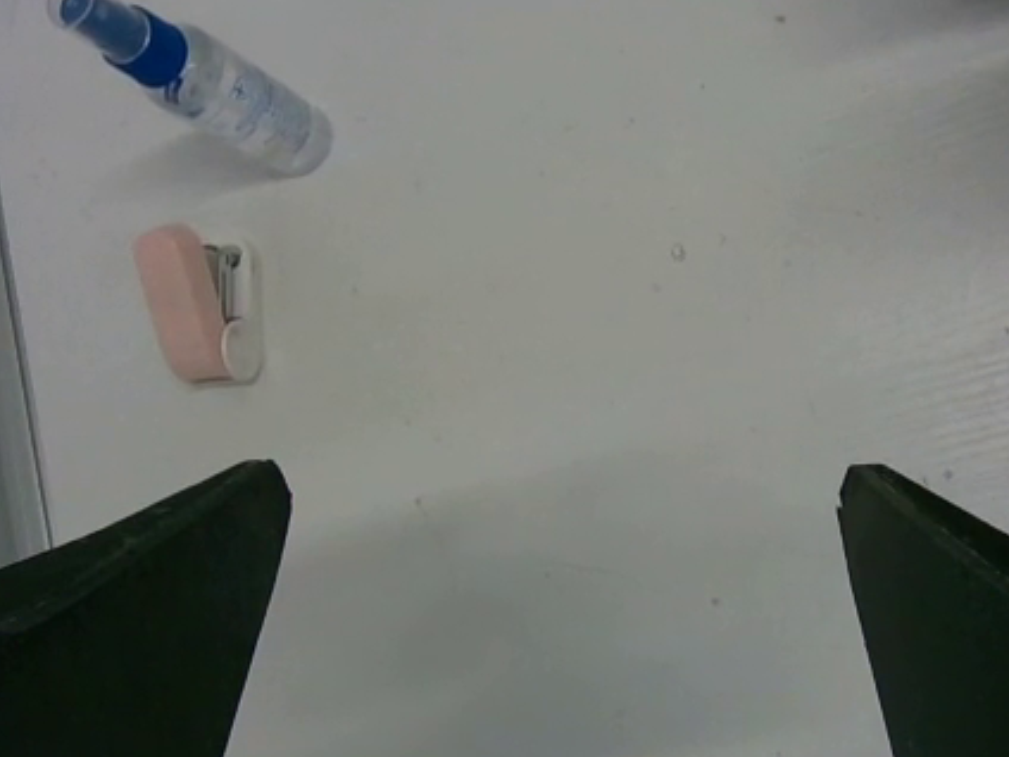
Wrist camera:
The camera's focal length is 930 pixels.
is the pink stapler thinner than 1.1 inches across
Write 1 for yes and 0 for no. 0
